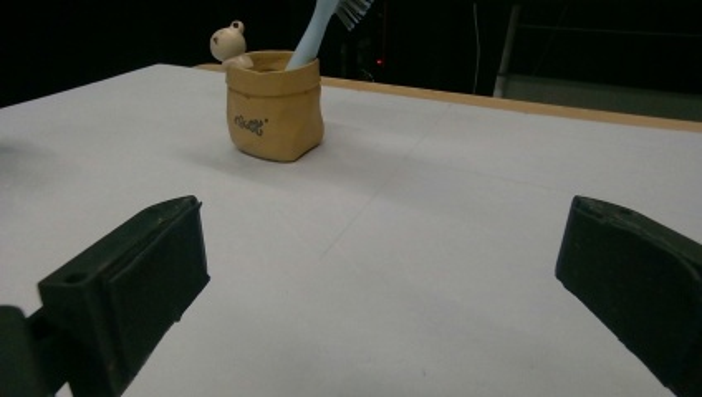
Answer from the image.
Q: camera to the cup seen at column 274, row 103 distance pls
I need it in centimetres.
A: 27.7 cm
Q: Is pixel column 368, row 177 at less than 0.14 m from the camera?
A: no
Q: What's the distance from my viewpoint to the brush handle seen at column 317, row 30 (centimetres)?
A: 28.3 cm
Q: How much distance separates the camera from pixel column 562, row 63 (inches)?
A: 57.0 in
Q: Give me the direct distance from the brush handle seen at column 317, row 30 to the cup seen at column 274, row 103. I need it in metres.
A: 0.068 m
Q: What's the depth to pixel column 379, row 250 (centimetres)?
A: 21.3 cm
